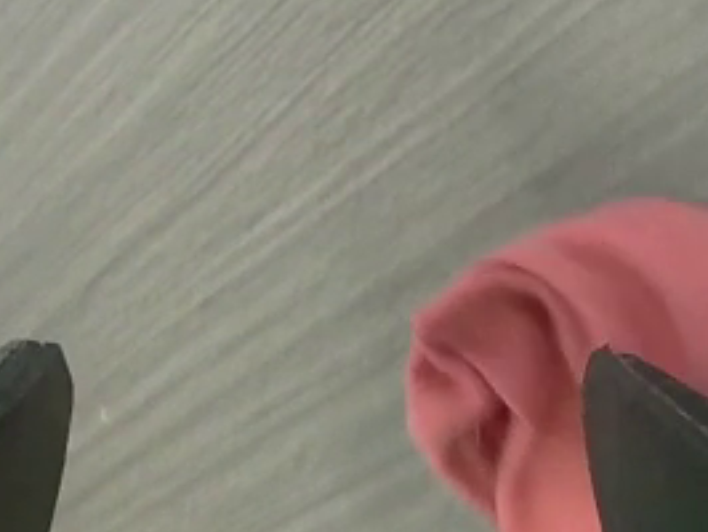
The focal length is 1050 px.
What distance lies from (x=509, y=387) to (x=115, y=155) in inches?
6.16

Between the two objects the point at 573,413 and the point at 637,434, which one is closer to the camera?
the point at 637,434

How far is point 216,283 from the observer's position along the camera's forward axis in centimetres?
28.2

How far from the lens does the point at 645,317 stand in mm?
195

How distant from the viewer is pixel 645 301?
7.68 inches

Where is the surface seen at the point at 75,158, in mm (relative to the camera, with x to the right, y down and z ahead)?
(-86, -33, 321)

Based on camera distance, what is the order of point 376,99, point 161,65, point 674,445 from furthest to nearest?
point 161,65
point 376,99
point 674,445

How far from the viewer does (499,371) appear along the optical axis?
0.21m

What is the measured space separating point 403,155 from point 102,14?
0.12m

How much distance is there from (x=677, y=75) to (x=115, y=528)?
19.8cm

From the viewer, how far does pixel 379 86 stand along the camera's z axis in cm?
25.4

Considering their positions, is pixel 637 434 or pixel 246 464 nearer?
pixel 637 434

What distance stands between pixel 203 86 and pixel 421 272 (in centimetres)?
9.0

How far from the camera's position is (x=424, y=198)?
0.24m

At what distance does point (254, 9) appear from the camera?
0.917 ft

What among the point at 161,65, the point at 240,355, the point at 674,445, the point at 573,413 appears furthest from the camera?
the point at 161,65

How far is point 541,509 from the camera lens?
205mm

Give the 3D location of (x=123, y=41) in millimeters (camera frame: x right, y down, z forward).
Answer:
(-69, -67, 310)

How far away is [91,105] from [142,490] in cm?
11.7

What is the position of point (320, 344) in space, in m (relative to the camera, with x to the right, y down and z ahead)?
(-0.008, 0.019, 0.260)

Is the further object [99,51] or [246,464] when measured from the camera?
[99,51]

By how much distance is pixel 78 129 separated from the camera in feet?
1.05
